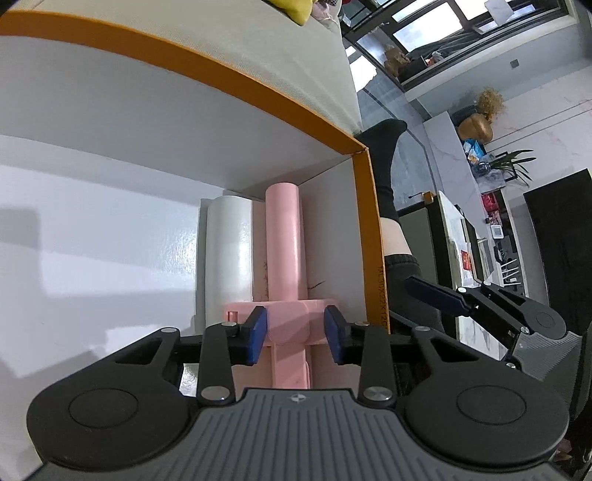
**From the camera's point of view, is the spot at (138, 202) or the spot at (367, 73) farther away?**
The spot at (367, 73)

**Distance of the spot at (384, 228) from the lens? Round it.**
Around 34 cm

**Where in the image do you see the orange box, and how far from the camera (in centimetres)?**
(259, 91), 12 cm

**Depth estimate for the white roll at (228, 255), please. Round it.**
Around 18 cm

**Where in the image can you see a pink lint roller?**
(283, 241)

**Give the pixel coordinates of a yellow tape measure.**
No yellow tape measure in this image

